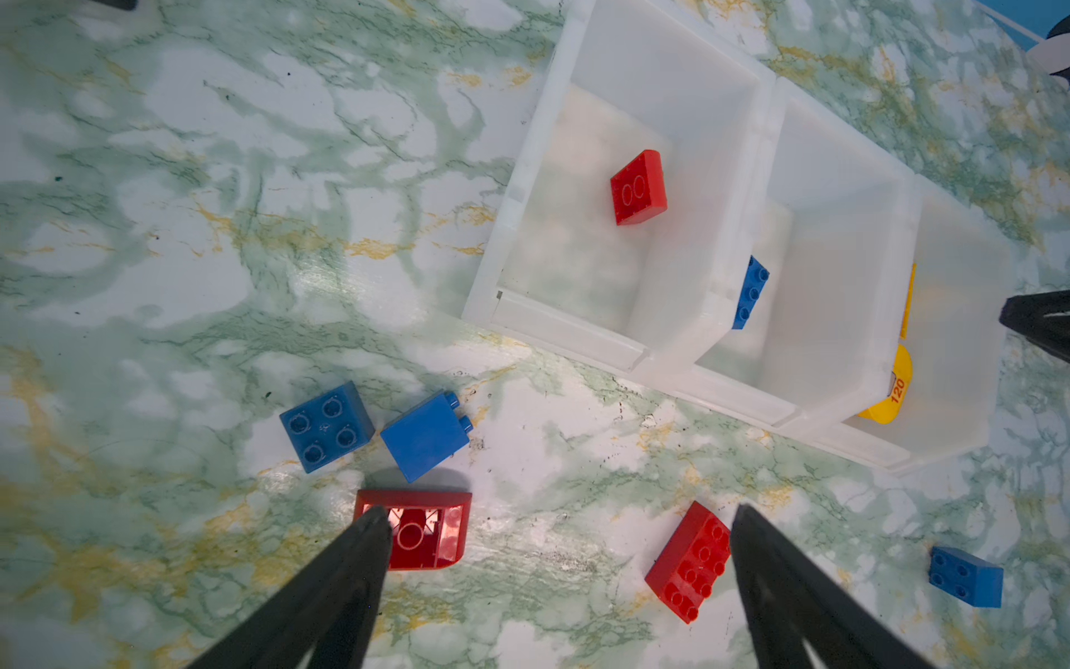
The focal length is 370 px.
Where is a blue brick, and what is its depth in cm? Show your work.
Pixel: (329, 426)
Endpoints: (315, 398), (342, 455)
Size in pixels = sqrt((342 - 315)^2 + (455 - 398)^2) = 63 px
True size: about 3.1 cm
Distance = focal length * true size / size in pixels = 370 * 3.1 / 63 = 18.2 cm
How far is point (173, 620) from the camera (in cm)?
18.8
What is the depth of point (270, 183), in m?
0.207
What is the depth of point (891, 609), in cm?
33.3
